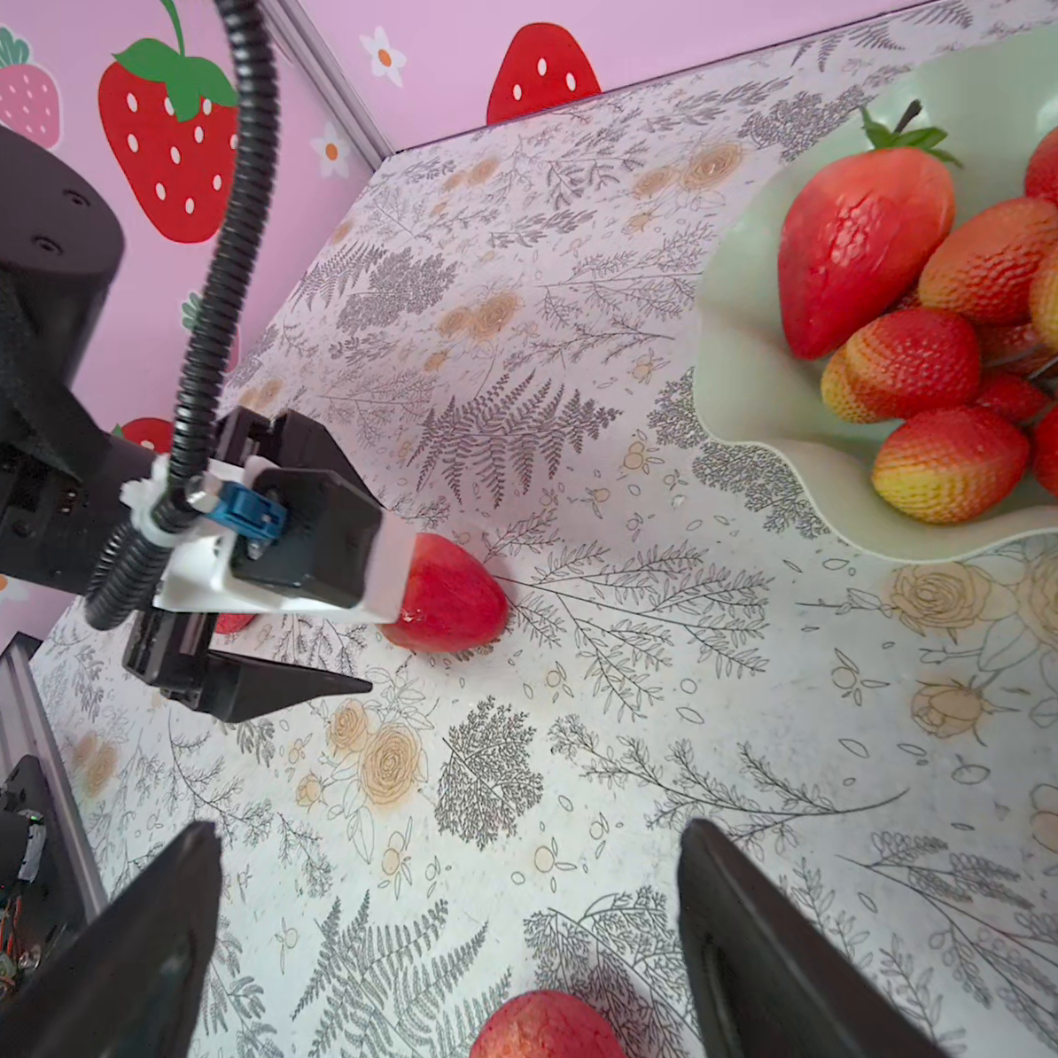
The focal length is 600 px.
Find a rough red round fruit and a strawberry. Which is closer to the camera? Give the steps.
Rough red round fruit: pixel (455, 610), depth ≈ 30.4 cm
Strawberry: pixel (166, 94), depth ≈ 65.9 cm
Depths: 30.4 < 65.9
Answer: rough red round fruit
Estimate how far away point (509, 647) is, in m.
0.31
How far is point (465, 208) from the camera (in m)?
0.58
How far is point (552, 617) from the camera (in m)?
0.31
